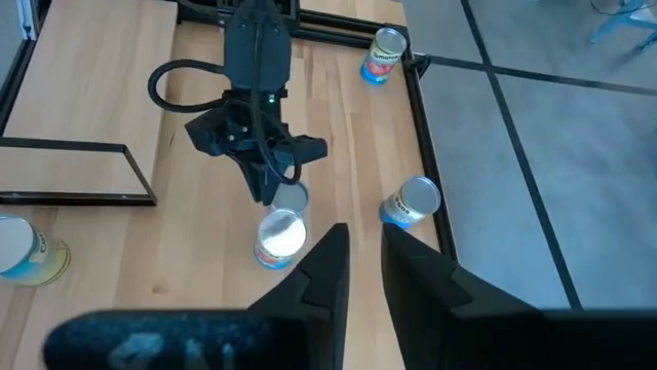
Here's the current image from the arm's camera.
### How much space is there between your fingertips and the silver-topped can at column 412, row 204, in cm?
About 44.2 centimeters.

